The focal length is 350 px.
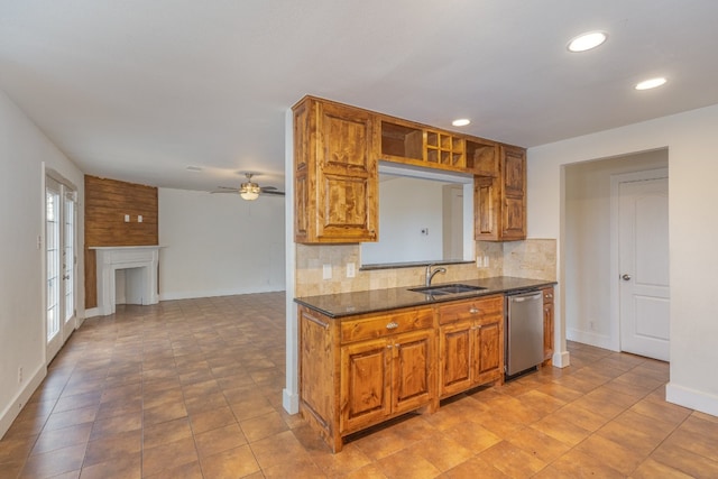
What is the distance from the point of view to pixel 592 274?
4359 mm

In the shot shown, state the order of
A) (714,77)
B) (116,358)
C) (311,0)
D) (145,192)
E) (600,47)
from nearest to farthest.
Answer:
1. (311,0)
2. (600,47)
3. (714,77)
4. (116,358)
5. (145,192)

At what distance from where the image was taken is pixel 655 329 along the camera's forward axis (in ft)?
12.7

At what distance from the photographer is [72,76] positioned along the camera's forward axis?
7.52 ft

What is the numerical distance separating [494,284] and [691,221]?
163 centimetres

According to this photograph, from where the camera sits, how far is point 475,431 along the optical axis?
248 centimetres

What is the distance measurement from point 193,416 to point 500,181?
3.67m

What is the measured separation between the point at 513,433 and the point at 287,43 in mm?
2888

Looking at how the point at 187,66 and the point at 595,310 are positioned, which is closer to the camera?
the point at 187,66

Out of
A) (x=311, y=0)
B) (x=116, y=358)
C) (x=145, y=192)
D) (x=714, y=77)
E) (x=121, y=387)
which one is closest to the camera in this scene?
(x=311, y=0)

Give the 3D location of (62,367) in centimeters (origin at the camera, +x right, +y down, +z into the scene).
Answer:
(-317, 137, 371)

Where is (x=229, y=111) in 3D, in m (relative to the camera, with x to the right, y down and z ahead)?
(-1.10, -1.08, 2.94)

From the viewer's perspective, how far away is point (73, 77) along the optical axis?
2307 mm

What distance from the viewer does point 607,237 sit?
421cm

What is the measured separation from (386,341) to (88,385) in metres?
2.95

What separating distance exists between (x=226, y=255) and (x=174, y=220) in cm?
133

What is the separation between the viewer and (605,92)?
251 cm

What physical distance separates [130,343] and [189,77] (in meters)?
3.83

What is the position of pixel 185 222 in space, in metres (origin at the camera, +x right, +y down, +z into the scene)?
(-3.83, -0.37, 7.66)

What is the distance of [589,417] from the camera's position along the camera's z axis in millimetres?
2629

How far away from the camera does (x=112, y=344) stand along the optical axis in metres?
4.51

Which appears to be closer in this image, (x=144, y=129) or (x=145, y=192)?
(x=144, y=129)
